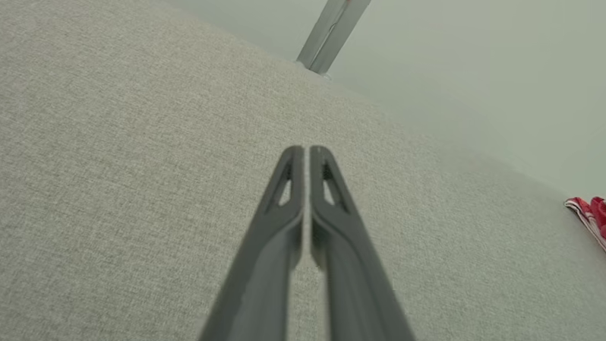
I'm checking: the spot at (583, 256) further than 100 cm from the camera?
no
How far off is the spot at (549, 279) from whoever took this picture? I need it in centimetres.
37.3 cm
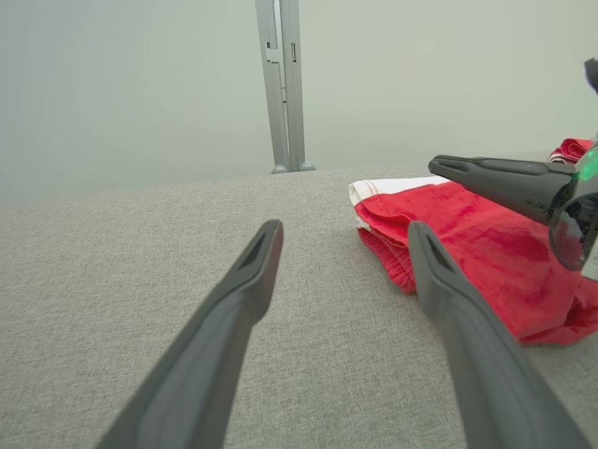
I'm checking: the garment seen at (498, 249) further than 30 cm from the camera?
no
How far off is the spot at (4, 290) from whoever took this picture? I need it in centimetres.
26.4 cm
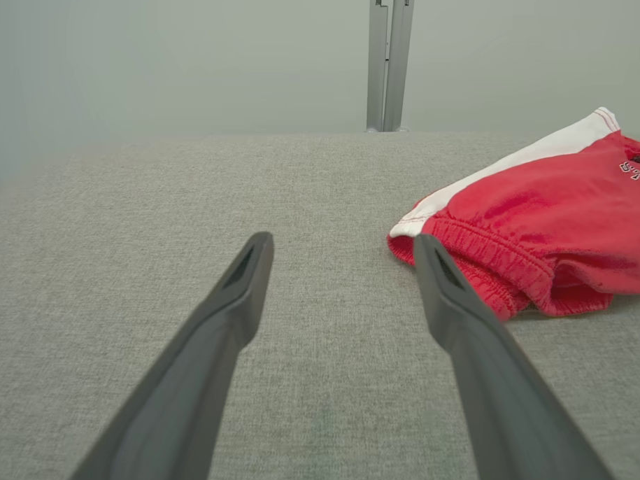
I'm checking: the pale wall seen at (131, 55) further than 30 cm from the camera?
yes
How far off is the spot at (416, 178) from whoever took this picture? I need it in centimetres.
30.3 cm
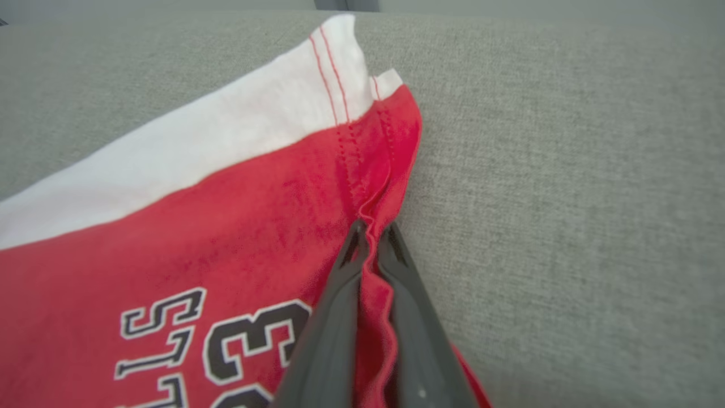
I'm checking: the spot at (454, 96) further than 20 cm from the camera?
no
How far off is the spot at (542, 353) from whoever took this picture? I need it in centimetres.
8.0 cm
